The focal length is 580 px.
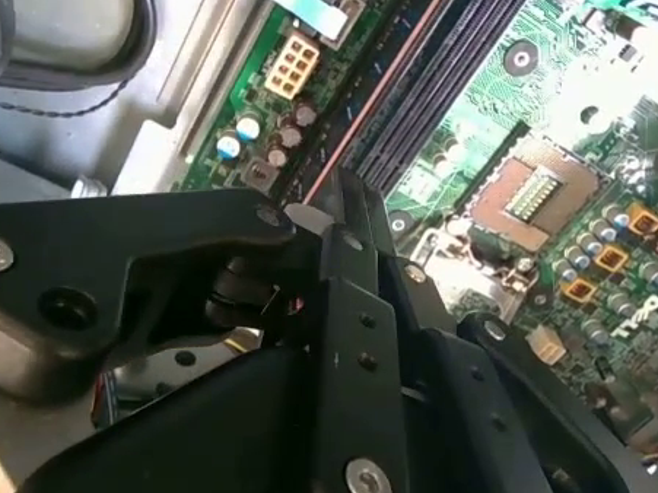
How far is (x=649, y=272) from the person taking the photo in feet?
0.795

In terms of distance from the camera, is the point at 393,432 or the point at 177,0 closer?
the point at 393,432

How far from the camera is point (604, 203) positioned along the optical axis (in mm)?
225

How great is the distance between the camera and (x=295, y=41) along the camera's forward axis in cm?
17.9

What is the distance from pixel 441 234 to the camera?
0.744ft

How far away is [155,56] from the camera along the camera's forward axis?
202 millimetres

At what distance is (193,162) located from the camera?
0.209 meters

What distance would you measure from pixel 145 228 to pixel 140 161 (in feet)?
0.438

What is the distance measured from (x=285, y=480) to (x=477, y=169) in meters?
0.168

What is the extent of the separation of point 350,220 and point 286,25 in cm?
8.5

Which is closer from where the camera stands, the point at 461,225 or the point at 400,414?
the point at 400,414

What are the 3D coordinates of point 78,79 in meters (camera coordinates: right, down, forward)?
(-0.086, -0.057, 0.195)

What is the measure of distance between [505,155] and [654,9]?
2.56 inches

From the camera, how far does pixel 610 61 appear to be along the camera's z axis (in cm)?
19.5

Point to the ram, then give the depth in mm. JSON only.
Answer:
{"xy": [404, 48], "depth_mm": 158}

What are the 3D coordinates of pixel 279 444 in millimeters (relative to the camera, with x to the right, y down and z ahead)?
(-6, 25, 73)

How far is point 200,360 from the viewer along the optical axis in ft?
0.887
